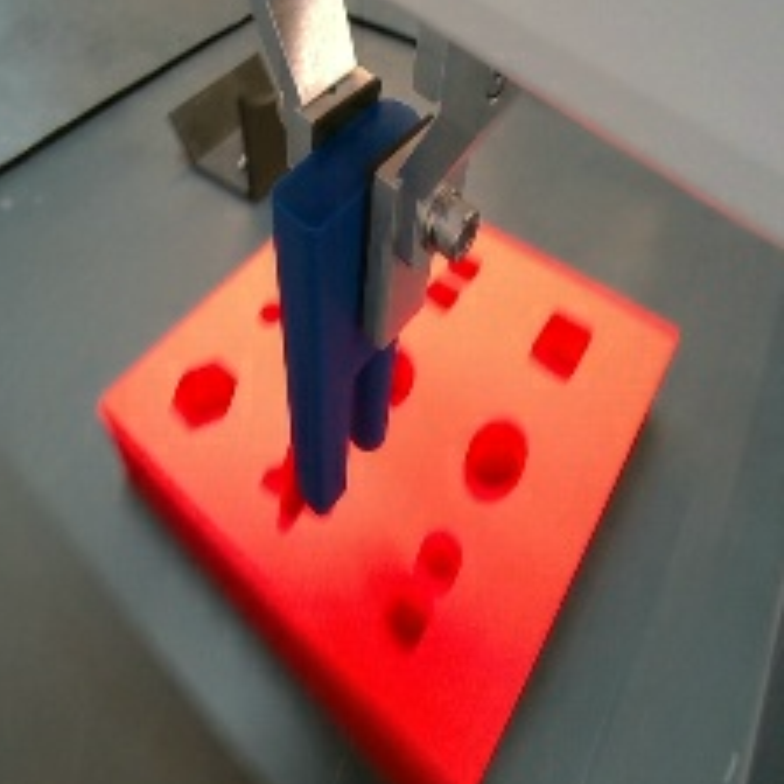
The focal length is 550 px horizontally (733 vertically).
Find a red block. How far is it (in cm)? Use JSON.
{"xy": [418, 610], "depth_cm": 23.0}
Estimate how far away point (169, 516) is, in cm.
30.2
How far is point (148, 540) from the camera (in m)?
0.308
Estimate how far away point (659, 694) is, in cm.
25.2
